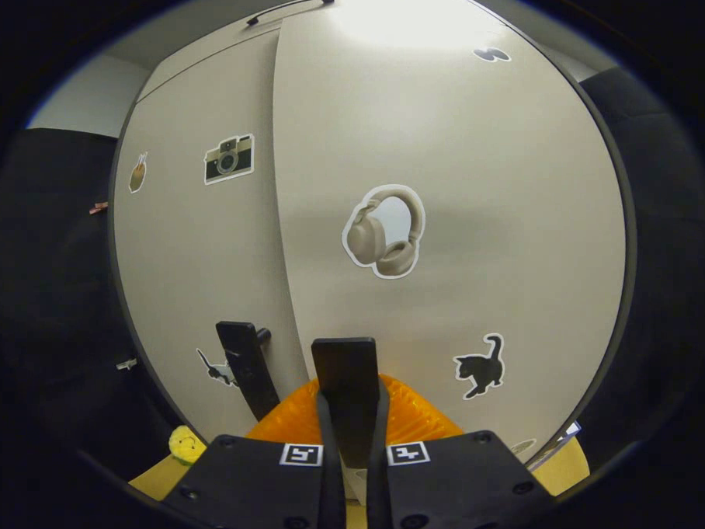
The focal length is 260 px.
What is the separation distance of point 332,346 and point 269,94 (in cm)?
22.0

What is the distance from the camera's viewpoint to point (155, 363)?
0.779 feet

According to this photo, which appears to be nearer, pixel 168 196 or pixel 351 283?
pixel 351 283

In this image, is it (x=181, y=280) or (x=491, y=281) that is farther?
(x=181, y=280)

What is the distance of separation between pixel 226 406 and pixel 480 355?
11.03 inches

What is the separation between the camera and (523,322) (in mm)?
129

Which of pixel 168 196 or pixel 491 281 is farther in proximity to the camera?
pixel 168 196

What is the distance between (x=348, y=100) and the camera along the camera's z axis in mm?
129

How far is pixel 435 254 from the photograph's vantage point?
0.437 ft

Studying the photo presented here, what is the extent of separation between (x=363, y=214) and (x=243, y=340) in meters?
0.123

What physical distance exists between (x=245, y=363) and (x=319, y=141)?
0.585 ft

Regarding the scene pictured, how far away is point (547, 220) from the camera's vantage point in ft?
0.384

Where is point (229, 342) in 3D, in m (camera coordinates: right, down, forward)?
(-0.088, 0.063, 0.155)

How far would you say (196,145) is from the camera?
7.05 inches

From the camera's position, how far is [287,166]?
143 mm

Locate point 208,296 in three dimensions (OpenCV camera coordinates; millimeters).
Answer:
(-130, 32, 195)

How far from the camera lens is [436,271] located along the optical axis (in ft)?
0.441

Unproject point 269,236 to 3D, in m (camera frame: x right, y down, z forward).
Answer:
(-0.060, -0.023, 0.172)

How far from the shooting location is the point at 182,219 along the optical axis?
0.628 ft

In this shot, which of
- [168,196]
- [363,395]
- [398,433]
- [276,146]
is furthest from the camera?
[168,196]

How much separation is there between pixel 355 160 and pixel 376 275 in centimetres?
7.8

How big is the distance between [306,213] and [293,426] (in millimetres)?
128

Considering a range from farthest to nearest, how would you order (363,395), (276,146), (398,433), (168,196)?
(168,196)
(276,146)
(363,395)
(398,433)
